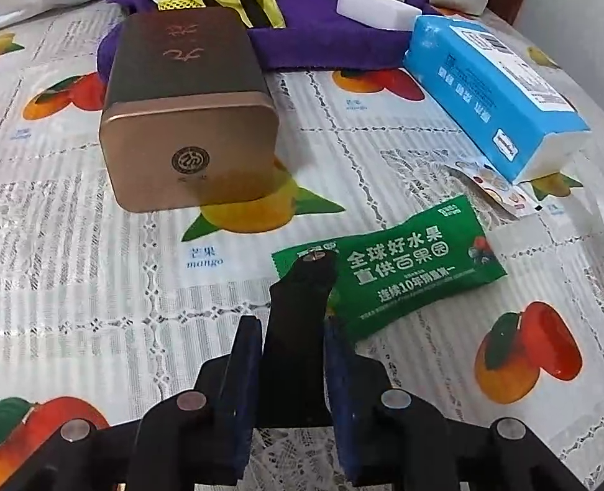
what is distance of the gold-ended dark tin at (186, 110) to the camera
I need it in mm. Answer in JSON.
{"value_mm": 146}
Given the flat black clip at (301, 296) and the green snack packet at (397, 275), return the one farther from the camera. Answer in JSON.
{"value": "green snack packet"}
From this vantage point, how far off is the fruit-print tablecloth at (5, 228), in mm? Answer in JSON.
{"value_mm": 163}
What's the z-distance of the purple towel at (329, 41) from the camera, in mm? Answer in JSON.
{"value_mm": 269}
